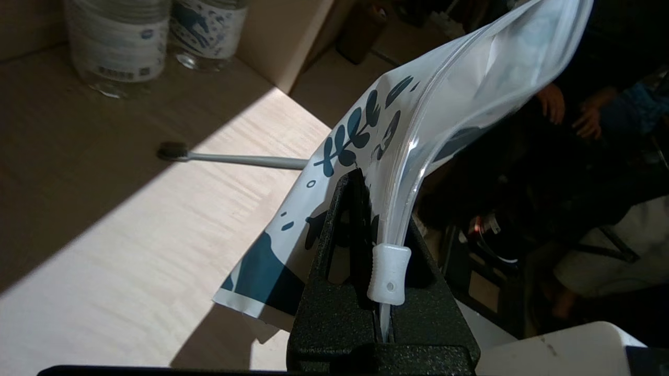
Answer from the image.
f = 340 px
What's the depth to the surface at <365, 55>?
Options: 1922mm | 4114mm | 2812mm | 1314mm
1922mm
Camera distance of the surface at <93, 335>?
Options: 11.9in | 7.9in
7.9in
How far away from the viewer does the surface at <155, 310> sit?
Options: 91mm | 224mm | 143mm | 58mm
224mm
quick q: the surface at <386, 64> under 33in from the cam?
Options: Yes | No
No
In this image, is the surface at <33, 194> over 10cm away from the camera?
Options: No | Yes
Yes
